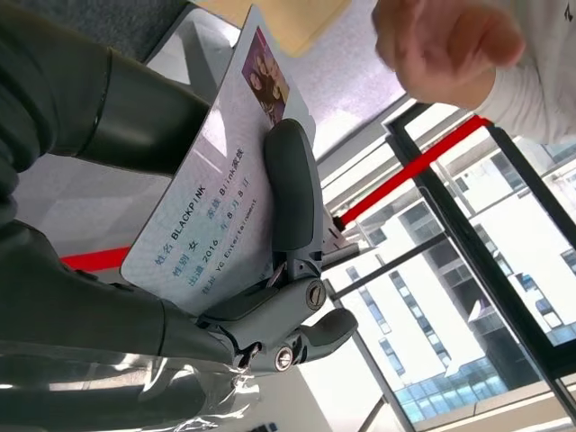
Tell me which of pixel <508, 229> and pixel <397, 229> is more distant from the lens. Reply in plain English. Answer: Pixel <397, 229> is further away.
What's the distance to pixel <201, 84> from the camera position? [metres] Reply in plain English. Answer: Maybe 1.36 metres.
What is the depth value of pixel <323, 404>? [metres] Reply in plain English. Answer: I'd say 3.03 metres.
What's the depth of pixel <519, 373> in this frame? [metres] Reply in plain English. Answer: 3.20 metres, roughly.
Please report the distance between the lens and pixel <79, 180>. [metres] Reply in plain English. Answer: Its depth is about 1.94 metres.
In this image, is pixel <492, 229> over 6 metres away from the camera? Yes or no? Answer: no
